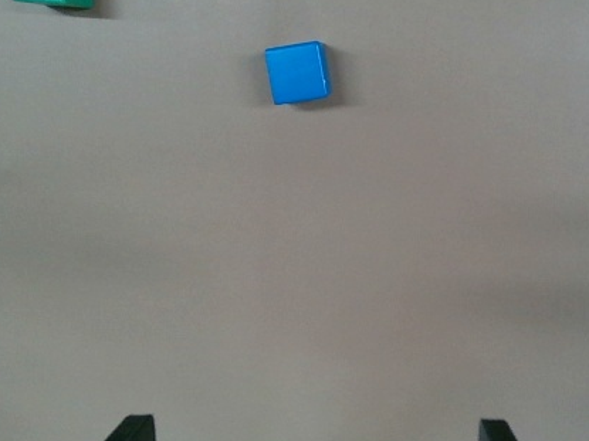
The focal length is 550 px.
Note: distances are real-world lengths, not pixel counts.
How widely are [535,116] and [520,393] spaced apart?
31.5 centimetres

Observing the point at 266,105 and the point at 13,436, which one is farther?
the point at 13,436

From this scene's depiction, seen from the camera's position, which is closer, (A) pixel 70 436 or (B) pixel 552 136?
(B) pixel 552 136

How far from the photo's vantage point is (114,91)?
578 millimetres

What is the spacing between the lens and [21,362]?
27.07 inches

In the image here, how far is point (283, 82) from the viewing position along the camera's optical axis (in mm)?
496

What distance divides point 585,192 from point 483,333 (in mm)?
188

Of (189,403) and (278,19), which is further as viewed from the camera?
(189,403)

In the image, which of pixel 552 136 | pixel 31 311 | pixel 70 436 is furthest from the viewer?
pixel 70 436

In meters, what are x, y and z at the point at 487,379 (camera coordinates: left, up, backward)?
(-0.221, -0.182, -0.605)

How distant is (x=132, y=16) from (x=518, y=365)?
1.796ft

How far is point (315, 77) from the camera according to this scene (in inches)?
19.26

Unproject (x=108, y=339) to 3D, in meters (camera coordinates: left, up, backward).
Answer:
(0.213, -0.138, -0.662)

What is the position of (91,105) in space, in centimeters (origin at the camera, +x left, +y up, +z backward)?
(20.4, 11.7, -58.6)

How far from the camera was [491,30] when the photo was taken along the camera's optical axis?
19.86 inches

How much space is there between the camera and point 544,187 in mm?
536

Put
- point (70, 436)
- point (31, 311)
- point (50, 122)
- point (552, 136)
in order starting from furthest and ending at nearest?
point (70, 436)
point (31, 311)
point (50, 122)
point (552, 136)

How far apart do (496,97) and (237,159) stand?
26.7 centimetres

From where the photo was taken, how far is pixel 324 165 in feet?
1.85

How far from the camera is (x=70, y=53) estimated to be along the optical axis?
1.883 feet

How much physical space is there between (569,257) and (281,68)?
35.3 centimetres

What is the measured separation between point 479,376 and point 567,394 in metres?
0.11

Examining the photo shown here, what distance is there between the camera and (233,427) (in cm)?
67.2
